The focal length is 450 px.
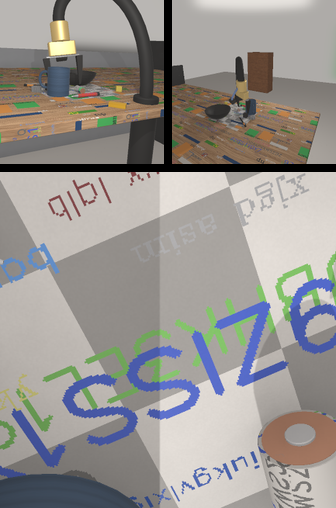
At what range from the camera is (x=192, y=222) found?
0.118 meters

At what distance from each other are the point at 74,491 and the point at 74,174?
9.2cm

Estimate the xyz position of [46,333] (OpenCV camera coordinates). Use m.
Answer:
(-0.033, -0.002, 0.125)

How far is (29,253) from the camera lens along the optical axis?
11.5 cm

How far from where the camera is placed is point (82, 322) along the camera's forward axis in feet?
0.409

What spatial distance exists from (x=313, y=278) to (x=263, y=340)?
23 mm

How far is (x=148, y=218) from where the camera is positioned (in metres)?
0.116

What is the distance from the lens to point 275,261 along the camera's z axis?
0.126 metres

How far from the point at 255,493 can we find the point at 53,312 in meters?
0.096

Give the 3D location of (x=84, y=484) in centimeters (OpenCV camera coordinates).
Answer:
(-2.6, 4.6, 14.5)

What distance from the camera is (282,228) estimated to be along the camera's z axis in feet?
0.400

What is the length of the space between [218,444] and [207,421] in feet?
0.035

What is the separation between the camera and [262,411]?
0.480 feet

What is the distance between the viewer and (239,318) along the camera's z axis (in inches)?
5.17

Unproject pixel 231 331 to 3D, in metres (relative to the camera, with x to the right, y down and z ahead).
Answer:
(0.018, -0.003, 0.133)

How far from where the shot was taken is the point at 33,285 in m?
0.118
